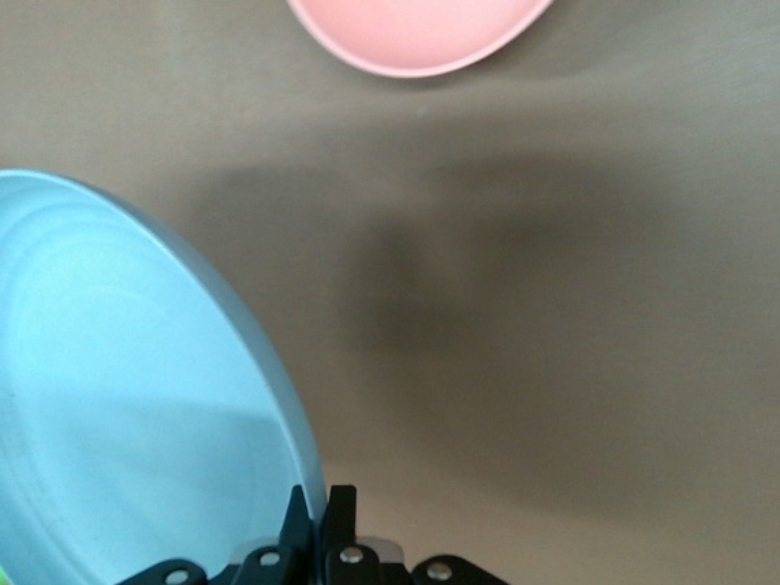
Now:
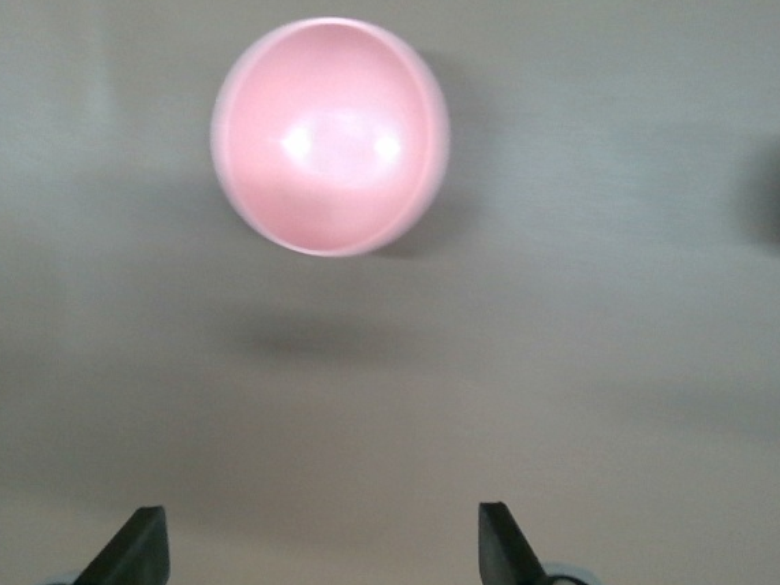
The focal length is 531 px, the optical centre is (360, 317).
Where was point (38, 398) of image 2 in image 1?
hidden
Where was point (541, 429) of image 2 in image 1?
out of view
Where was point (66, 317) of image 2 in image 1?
hidden
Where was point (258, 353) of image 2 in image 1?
[376, 250]
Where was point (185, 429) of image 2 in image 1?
[303, 353]
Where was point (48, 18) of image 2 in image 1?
out of view
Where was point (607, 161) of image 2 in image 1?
out of view
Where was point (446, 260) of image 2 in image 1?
[645, 64]
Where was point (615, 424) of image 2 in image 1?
out of view
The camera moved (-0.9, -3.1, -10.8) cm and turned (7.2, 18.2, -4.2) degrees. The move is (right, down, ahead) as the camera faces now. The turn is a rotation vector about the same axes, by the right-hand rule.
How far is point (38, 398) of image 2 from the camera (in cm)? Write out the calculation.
Same point in image 1: hidden, so can't triangulate
Depth by eye: about 46.0 cm
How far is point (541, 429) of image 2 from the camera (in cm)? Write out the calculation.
Same point in image 1: out of view, so can't triangulate
Depth by eye: about 38.7 cm
